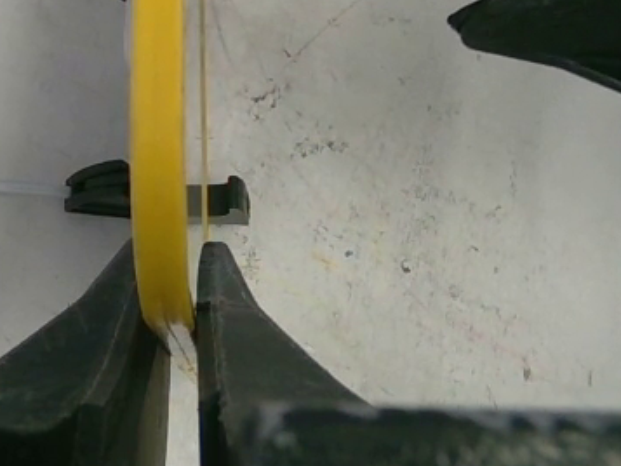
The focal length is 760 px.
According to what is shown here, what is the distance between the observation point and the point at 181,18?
0.263 feet

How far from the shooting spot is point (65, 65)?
11.37 inches

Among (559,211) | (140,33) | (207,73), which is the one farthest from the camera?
(559,211)

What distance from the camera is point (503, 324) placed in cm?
38.2

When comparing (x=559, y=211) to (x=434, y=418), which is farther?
(x=559, y=211)

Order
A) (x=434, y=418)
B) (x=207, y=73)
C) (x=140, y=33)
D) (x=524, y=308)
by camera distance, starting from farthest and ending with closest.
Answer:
1. (x=524, y=308)
2. (x=207, y=73)
3. (x=140, y=33)
4. (x=434, y=418)

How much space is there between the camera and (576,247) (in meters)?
0.423

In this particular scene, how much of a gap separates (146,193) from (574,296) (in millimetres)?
370

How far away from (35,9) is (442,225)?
21.3cm

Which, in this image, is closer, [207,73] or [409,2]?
[207,73]

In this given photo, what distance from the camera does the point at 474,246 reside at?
384 mm

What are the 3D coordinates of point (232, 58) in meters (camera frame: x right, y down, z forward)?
(-0.036, -0.079, 0.333)

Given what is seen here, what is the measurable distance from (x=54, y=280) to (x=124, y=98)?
0.266 feet

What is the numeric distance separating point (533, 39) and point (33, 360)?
5.39 inches

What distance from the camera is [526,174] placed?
0.416 m

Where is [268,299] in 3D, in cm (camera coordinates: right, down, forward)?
(-1.8, 2.7, 31.6)

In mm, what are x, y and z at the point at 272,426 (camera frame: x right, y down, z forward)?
(-2, 9, 35)

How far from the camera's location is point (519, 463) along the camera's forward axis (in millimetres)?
35

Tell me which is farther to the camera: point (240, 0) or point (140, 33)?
point (240, 0)

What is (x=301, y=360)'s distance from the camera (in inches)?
3.67

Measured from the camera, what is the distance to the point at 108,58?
0.984ft

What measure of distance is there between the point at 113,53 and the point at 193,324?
22.8 centimetres

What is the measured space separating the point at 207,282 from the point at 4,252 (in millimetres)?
170
